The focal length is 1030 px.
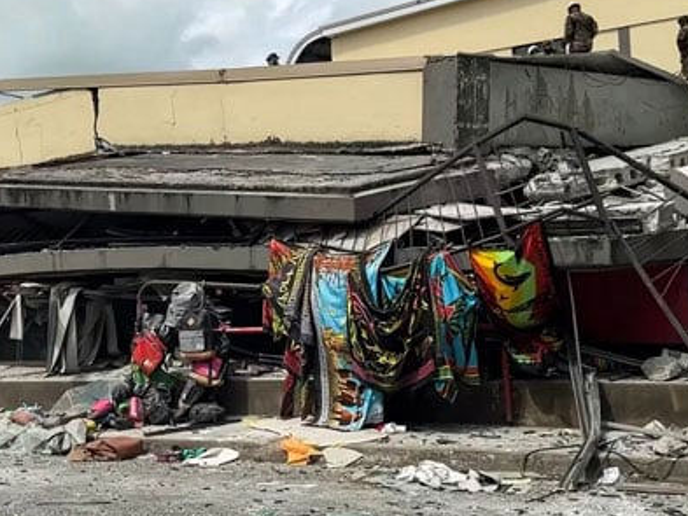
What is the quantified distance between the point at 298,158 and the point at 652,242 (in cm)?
473

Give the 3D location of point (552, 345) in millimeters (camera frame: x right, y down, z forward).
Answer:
(1717, 724, 8648)

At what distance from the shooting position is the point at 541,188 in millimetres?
10373

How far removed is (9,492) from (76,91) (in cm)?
828

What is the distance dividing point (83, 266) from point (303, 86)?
3.70 metres

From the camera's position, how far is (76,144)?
47.0ft

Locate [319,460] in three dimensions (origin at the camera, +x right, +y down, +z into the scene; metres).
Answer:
(-0.19, 1.56, 7.96)

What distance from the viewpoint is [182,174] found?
11.2 meters

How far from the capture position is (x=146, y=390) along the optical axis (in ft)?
30.8

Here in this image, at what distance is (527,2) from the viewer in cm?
2395

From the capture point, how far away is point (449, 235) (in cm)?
950

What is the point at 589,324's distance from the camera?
9.18 meters

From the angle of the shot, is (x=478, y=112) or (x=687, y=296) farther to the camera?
(x=478, y=112)

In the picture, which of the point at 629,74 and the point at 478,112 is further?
the point at 629,74

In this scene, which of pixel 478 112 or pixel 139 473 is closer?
pixel 139 473

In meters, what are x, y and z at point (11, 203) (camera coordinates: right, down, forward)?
(-3.69, -0.60, 11.30)

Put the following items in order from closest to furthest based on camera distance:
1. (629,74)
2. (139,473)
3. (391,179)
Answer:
1. (139,473)
2. (391,179)
3. (629,74)

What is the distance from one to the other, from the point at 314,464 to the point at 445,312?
5.32 feet

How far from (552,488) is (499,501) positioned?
0.48 m

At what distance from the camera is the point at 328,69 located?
41.5 ft

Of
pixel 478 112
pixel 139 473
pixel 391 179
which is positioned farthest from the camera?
pixel 478 112

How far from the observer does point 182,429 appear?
9101 millimetres

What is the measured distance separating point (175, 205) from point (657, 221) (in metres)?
4.53
